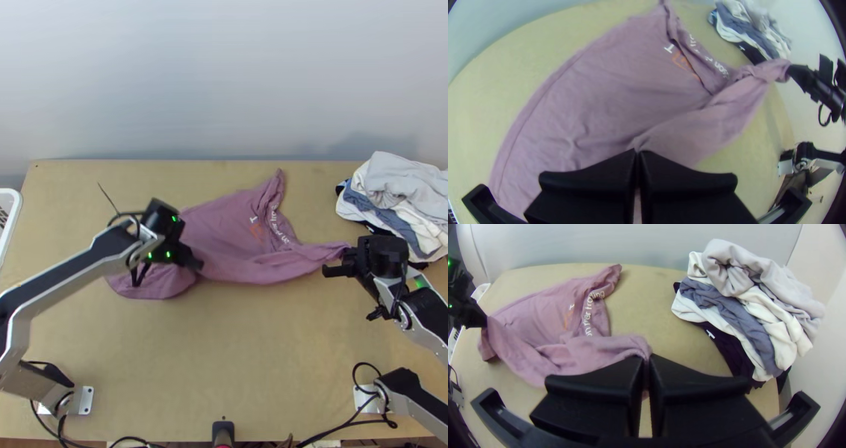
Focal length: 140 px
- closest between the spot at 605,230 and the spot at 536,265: spot at 605,230
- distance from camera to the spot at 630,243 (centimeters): 43.9
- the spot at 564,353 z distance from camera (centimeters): 22.0
